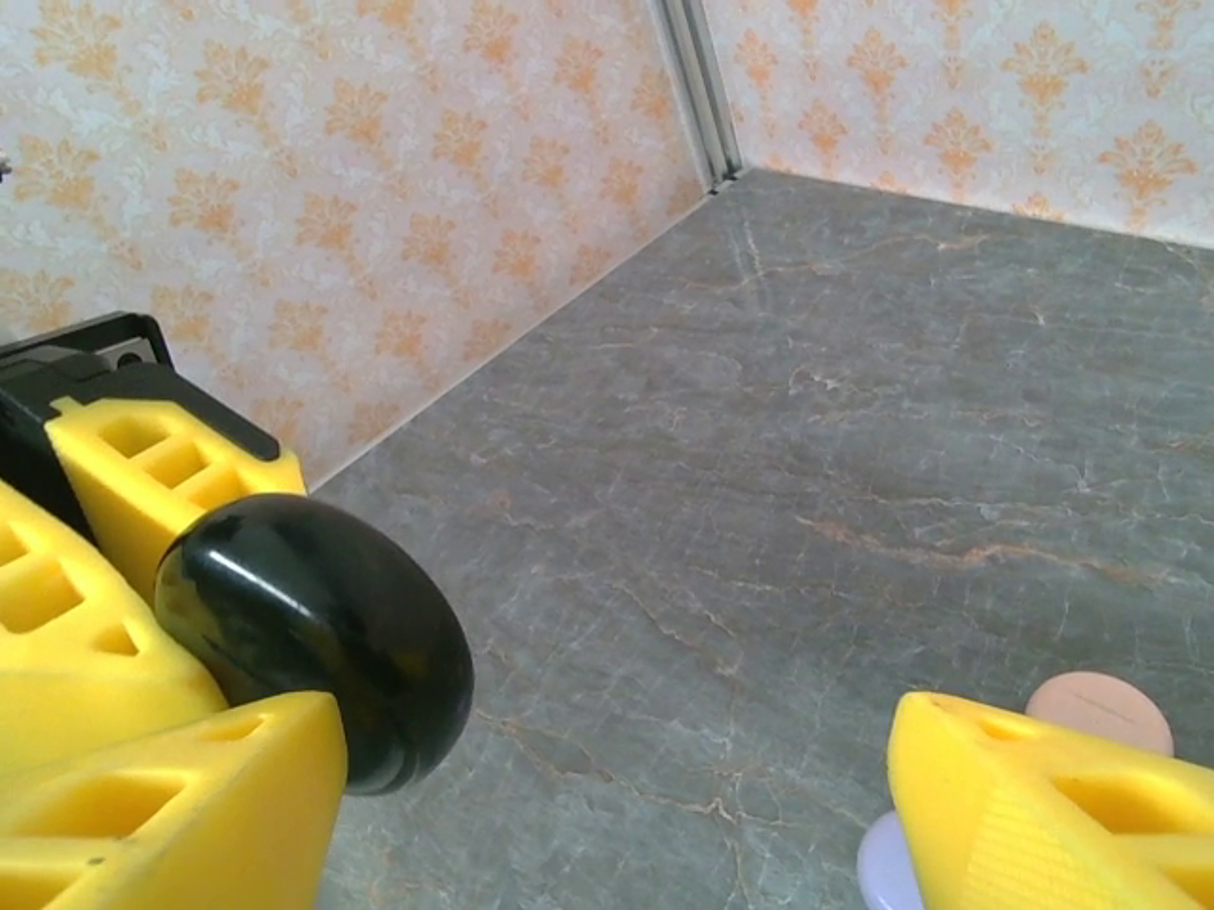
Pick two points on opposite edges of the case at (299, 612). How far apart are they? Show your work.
Real size ~ 4.7 cm
Opposite edges: (189, 529), (460, 734)
Apparent size = sqrt((460 - 189)**2 + (734 - 529)**2) = 340 px
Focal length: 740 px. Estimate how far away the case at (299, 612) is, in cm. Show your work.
Depth = focal length * real size / apparent size = 740 * 4.7 / 340 = 10.2 cm
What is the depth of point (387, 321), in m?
0.711
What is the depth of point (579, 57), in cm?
71.4
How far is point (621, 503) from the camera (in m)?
0.497
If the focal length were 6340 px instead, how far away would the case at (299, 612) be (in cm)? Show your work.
Depth = focal length * real size / apparent size = 6340 * 4.7 / 340 = 87.6 cm
